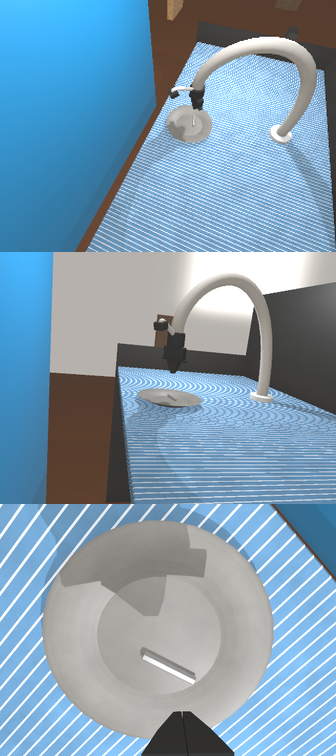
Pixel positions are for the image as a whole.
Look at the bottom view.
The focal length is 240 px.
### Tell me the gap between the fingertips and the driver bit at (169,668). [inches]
3.1

